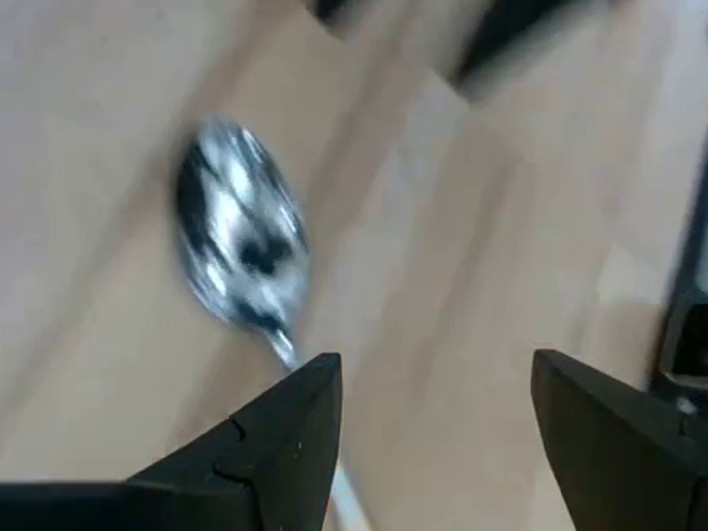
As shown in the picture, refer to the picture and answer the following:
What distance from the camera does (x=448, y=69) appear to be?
22.2cm

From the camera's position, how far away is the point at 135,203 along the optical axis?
17.0cm

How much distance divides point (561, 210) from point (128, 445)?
0.198 m

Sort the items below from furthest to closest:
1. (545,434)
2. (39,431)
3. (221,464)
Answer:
(39,431)
(545,434)
(221,464)

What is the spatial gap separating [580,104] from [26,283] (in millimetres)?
242

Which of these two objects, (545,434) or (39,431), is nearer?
(545,434)

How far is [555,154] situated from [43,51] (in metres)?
0.204

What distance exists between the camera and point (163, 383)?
0.166 metres

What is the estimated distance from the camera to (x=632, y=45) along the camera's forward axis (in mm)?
269

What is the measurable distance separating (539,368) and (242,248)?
99 mm

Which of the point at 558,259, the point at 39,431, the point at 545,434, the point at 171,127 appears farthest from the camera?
the point at 558,259

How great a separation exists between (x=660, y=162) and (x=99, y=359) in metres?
0.274

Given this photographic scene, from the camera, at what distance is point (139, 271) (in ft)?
0.551

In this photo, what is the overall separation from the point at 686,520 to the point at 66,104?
18.7 centimetres

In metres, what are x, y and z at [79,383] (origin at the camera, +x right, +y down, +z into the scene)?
(-0.082, 0.035, 0.158)

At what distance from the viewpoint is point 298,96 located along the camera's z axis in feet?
0.642

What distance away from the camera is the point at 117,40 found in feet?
0.576

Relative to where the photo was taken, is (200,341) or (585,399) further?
(200,341)

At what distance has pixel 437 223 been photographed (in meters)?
0.210

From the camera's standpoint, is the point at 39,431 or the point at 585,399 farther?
the point at 39,431

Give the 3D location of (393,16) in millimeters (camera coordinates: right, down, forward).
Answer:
(17, -103, 216)

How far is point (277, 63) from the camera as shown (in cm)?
19.5

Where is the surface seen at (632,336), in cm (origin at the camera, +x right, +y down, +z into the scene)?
(13.4, 3.4, 24.0)
